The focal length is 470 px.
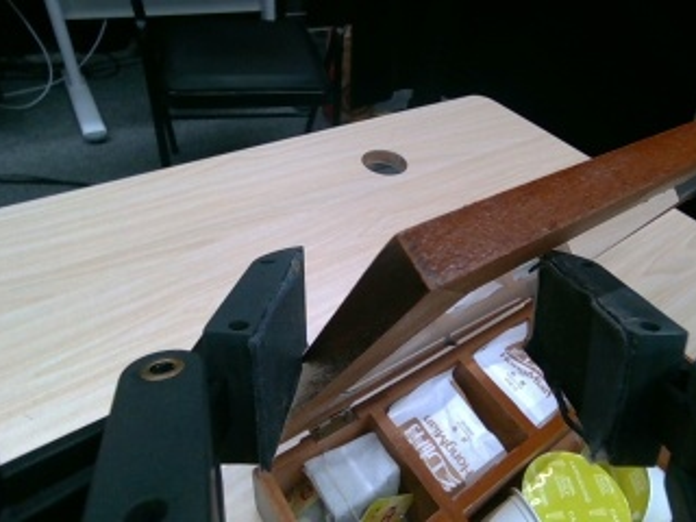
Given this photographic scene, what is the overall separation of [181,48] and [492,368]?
1.135 metres

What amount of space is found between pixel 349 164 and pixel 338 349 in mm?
426

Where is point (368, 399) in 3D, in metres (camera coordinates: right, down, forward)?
(0.011, 0.073, 0.248)

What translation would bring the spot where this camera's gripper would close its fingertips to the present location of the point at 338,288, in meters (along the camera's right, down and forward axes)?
(-0.025, 0.014, 0.259)

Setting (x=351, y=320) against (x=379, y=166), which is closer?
(x=351, y=320)

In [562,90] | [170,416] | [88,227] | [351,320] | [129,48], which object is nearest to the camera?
[170,416]

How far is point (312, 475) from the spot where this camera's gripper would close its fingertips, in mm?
147

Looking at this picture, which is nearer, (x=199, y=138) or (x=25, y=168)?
(x=25, y=168)

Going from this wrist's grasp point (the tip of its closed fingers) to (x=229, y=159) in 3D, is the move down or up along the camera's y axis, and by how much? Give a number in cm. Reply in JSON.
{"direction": "up", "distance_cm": 10.9}

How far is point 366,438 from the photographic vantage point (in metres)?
0.239

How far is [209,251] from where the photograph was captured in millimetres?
388

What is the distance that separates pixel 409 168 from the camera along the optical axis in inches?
20.01

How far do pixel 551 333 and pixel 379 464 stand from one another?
164 millimetres

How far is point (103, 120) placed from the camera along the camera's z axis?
1.640 m

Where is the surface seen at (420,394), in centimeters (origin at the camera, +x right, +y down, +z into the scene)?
(4.1, 7.4, 25.9)

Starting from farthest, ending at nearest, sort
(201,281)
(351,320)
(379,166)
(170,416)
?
(379,166)
(201,281)
(351,320)
(170,416)

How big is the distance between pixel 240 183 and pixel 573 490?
0.367 meters

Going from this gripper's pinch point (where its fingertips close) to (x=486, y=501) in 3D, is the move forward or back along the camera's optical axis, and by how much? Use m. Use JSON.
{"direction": "forward", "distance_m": 0.106}

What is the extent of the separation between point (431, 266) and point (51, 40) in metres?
2.189

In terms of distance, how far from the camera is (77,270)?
0.361 m

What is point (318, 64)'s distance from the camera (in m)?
1.169

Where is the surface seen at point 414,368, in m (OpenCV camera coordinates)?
(0.037, 0.060, 0.262)

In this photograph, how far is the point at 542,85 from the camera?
103.9 centimetres

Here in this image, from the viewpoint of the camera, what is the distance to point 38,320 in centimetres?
32.6

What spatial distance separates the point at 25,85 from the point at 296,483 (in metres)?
2.036

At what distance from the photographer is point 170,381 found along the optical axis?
6.6cm
